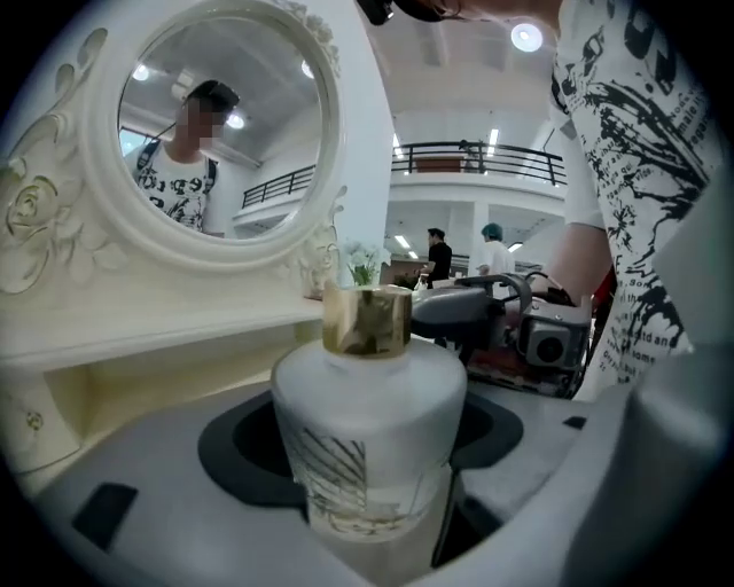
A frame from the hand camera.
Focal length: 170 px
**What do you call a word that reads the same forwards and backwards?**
It's called a palindrome.

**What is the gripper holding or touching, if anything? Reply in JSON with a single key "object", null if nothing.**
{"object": "frosted bottle with a gold cap"}

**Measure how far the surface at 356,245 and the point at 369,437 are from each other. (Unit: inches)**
Just about 20.3 in.

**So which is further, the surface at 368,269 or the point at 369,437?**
I'd go with the surface at 368,269.

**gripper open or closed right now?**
Looks partly open, around a bottle

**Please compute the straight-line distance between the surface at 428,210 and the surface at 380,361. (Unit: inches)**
145.1 in

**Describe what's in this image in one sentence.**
A fisheye wrist view shows a frosted bottle with a gold cap right in front of the gripper, with an ornate white vanity and oval mirror on the left, a person in a black-and-white printed shirt on the right, and two people in the background.

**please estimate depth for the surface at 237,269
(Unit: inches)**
I'd say 9.1 in.

